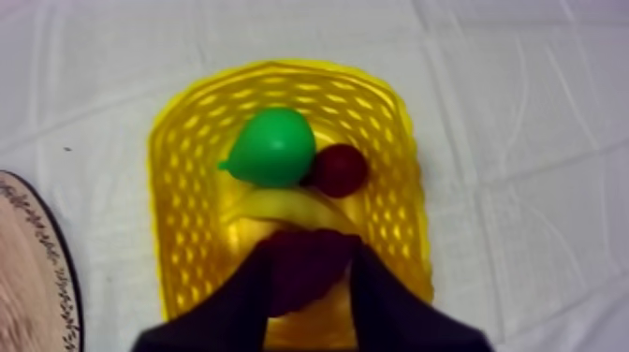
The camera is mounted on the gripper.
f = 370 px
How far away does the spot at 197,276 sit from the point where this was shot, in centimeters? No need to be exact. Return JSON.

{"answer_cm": 26}

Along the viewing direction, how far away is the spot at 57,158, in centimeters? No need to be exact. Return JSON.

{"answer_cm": 33}

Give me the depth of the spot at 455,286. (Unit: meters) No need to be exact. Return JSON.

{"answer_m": 0.32}

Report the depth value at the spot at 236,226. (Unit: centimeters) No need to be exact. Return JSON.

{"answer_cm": 32}

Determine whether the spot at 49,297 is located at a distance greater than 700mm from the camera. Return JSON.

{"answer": false}

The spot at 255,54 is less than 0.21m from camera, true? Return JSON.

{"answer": false}

